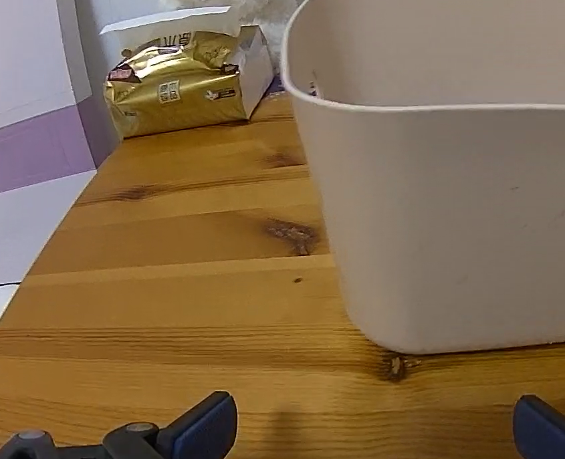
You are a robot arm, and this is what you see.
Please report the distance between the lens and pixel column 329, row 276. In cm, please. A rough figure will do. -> Around 26 centimetres.
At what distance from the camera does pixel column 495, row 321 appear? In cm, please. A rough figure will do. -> Depth: 17 centimetres.
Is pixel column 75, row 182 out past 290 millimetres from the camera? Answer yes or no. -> Yes.
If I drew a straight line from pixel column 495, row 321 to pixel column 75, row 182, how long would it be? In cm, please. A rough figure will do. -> I'd say 61 centimetres.
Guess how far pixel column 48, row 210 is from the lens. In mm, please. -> 675 millimetres.
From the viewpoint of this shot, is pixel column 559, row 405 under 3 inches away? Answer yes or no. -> No.
